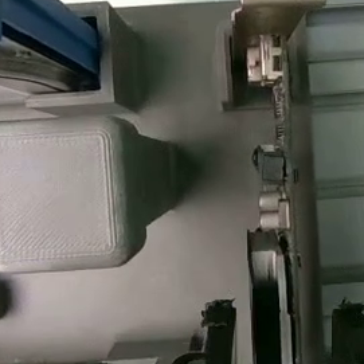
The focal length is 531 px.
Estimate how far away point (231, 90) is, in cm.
20.0
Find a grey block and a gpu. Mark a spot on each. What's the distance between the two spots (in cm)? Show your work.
Grey block: pixel (50, 189), depth ≈ 9.7 cm
Gpu: pixel (272, 241), depth ≈ 16.8 cm
Offset in the image plane ≈ 4.7 cm
Depth offset = 16.8 - 9.7 = 7.1 cm
Total distance = √(offset in the image plane² + depth offset²) = √(4.7² + 7.1²) = 8.5 cm
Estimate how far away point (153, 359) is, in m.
0.22
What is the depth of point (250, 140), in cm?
23.8
